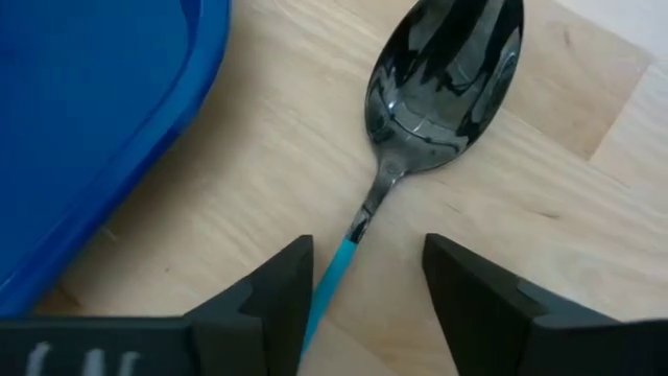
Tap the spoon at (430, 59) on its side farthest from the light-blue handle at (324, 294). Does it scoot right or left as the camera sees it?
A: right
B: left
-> B
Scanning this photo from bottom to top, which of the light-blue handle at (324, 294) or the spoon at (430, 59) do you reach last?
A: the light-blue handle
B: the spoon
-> B
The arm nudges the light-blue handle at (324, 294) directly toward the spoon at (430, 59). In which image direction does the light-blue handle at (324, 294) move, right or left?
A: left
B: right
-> B
